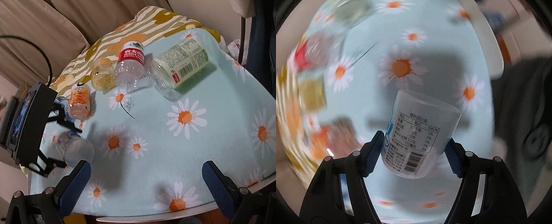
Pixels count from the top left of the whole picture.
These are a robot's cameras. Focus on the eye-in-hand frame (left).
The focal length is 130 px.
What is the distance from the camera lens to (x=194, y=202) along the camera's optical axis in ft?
0.41

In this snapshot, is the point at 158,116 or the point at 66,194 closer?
the point at 66,194

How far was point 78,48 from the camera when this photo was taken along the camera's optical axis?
4.251 ft

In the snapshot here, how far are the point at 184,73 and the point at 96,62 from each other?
238 millimetres

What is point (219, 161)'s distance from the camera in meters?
0.14

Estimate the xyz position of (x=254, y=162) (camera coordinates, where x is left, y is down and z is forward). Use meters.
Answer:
(-0.142, 0.058, 0.106)

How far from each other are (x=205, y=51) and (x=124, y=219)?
0.923 ft

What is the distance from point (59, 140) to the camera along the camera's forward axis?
0.712 feet

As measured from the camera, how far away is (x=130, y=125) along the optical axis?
0.787 feet

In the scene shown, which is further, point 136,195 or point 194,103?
point 194,103

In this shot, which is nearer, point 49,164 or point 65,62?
point 49,164

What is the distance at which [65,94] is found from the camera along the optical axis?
985mm

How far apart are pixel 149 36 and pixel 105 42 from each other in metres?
0.43

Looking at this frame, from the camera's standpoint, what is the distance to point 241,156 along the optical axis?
12.3 centimetres

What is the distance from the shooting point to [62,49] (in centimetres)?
125.7

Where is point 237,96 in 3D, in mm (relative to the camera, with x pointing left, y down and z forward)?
(-145, -27, 155)

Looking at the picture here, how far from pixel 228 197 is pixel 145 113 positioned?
193 millimetres
